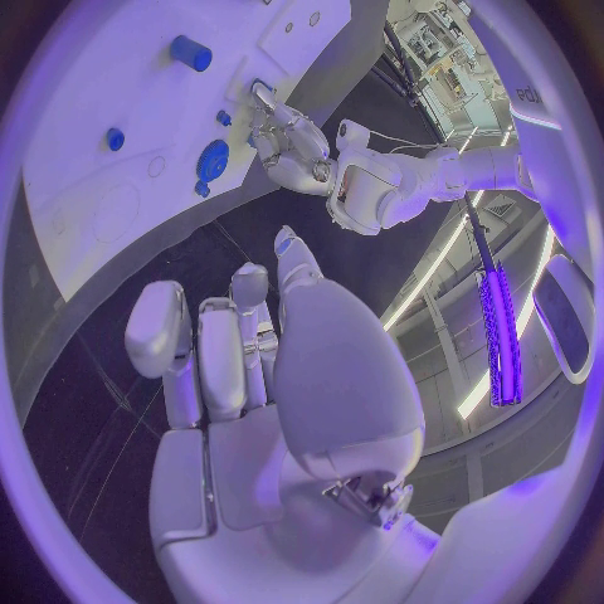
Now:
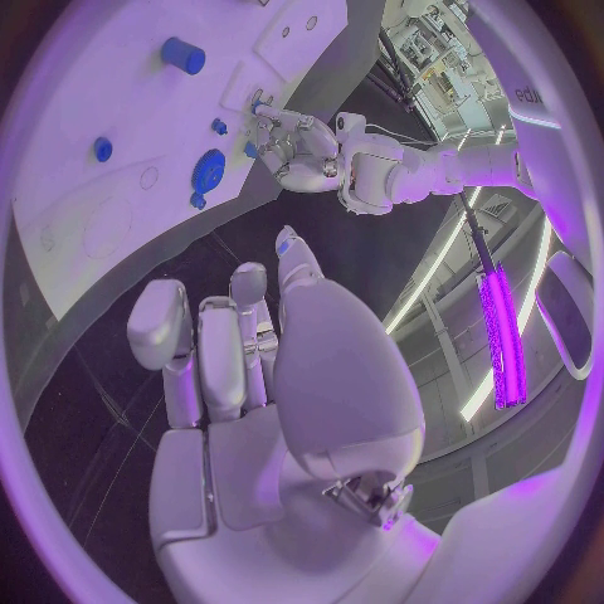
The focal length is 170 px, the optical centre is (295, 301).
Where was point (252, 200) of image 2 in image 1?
[254, 190]
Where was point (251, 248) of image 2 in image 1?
[252, 237]
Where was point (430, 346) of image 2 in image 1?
[430, 342]
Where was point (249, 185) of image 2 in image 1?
[252, 175]
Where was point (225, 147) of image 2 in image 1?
[229, 138]
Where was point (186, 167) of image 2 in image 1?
[192, 157]
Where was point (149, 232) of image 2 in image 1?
[155, 218]
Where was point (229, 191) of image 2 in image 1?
[232, 181]
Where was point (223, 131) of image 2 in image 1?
[227, 122]
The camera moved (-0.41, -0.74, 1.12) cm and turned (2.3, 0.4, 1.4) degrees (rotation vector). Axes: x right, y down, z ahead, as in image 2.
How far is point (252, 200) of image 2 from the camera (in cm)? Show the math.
Match in image 1: (254, 190)
Lens distortion: too large to triangulate
Depth by eye ≈ 49.8 cm
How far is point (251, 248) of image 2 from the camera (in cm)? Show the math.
Match in image 1: (252, 237)
Lens distortion: too large to triangulate
Depth by eye ≈ 105.8 cm
